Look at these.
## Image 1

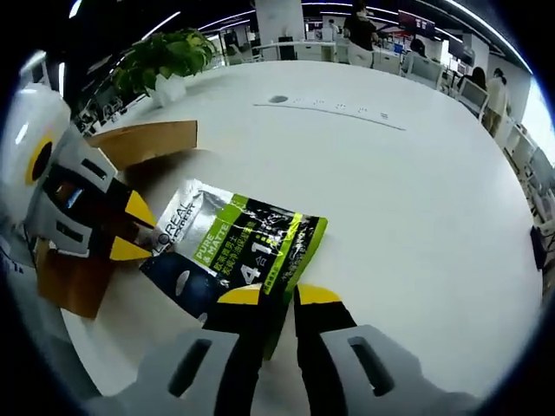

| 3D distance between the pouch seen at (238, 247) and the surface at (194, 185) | 0.101 m |
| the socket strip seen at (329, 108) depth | 0.291 m |
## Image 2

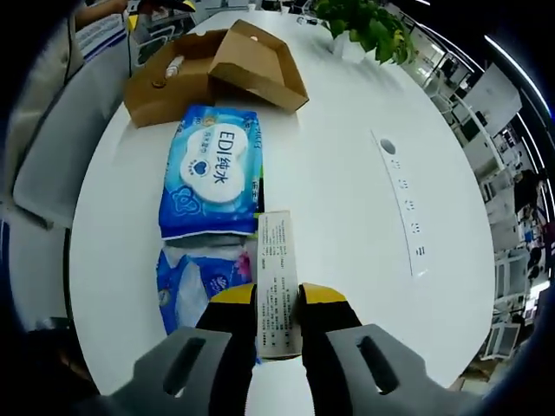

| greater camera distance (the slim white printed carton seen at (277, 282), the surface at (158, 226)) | the surface at (158, 226) |
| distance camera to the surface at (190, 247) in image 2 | 0.159 m |
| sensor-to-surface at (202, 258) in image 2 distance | 0.143 m |
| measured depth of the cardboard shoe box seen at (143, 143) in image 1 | 0.150 m |
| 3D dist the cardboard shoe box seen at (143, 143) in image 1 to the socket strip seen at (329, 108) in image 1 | 0.298 m |
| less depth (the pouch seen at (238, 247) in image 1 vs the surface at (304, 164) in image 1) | the pouch seen at (238, 247) in image 1 |
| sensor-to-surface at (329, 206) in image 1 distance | 0.166 m |
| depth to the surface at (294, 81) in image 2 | 0.288 m |
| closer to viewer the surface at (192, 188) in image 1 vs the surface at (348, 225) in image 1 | the surface at (348, 225) in image 1 |
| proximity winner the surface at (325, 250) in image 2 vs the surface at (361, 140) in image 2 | the surface at (325, 250) in image 2 |
